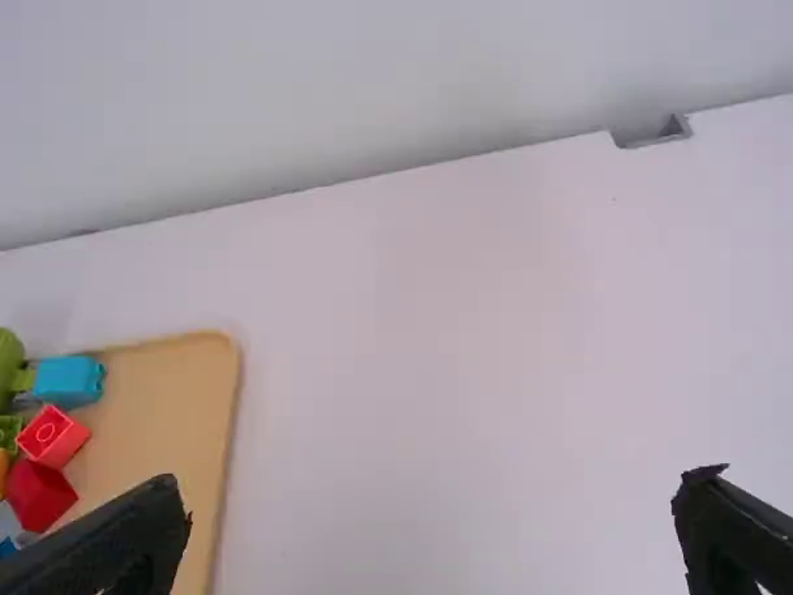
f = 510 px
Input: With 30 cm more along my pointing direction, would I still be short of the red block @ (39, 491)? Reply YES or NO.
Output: NO
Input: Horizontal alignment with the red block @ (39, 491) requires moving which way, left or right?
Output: Left
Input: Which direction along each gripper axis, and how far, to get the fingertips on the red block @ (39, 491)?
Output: Left: 25.3 cm, down: 17.3 cm, forward: 17.4 cm
